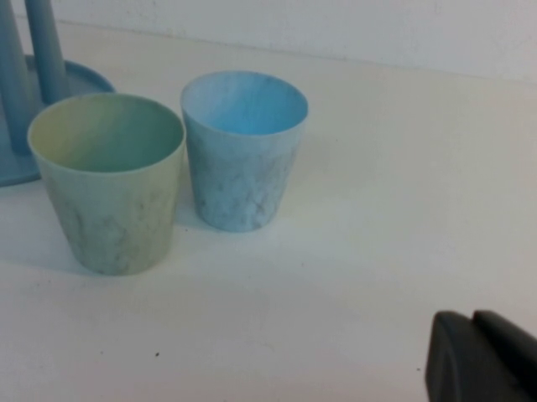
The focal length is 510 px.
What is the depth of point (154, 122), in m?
0.302
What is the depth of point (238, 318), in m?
0.300
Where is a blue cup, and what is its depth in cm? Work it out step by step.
Location: (245, 116)
Opposite edges: (244, 71), (244, 230)
Size in pixels = 230 − 71 = 159 px
Physical size ≈ 10.7 cm
Distance = focal length × physical size / size in pixels = 510 × 10.7 / 159 = 34.3 cm
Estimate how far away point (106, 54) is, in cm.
52.4
